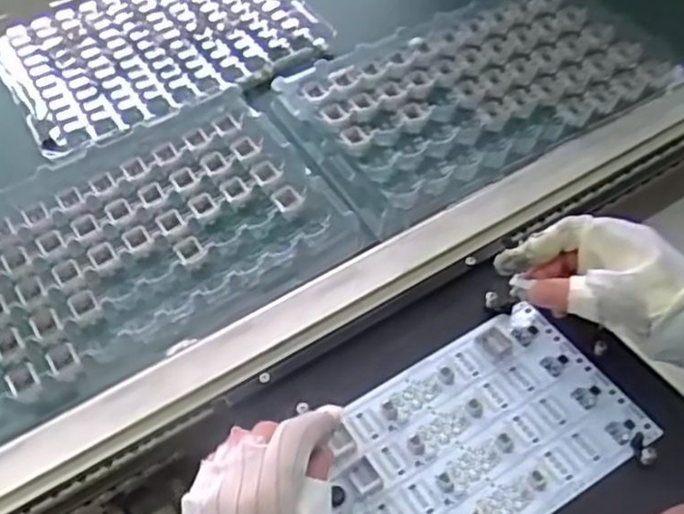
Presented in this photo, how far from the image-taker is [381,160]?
59.7 centimetres

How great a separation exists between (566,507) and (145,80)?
532mm

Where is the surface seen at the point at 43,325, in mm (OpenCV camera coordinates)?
(-224, 51, 512)

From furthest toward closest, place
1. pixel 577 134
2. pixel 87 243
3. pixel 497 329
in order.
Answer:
pixel 577 134 → pixel 87 243 → pixel 497 329

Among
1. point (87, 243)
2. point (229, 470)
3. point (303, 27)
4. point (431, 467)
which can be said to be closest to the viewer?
point (229, 470)

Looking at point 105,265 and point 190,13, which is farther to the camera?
point 190,13

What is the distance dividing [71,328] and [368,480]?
0.807 feet

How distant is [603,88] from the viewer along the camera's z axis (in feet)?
2.104

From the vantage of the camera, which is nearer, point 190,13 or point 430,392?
point 430,392

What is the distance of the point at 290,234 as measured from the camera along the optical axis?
0.556m

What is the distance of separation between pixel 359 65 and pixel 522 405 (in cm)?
37.3

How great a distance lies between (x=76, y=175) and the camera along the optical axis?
59.1 cm

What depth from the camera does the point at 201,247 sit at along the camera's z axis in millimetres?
544

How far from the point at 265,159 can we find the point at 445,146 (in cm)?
15.4

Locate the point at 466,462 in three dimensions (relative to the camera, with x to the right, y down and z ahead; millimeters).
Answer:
(80, 132, 441)

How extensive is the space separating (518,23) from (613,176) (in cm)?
20.4

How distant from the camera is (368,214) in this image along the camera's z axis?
570 millimetres

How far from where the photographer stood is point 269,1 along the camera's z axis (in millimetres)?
772

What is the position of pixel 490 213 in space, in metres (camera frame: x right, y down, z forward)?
(0.120, -0.035, 0.572)

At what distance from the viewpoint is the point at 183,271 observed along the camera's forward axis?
20.85 inches

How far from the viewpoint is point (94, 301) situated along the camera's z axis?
0.519 metres

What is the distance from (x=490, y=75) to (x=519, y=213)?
161mm
